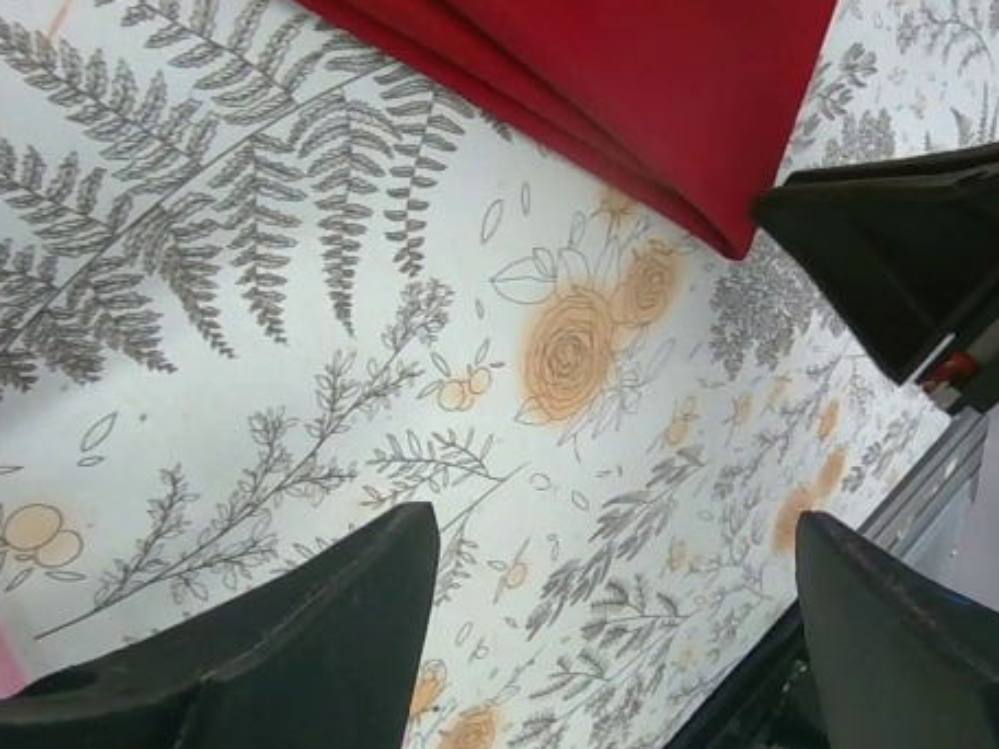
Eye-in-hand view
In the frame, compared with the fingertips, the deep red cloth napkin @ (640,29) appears higher.
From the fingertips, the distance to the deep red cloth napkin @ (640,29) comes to 5.9 inches.
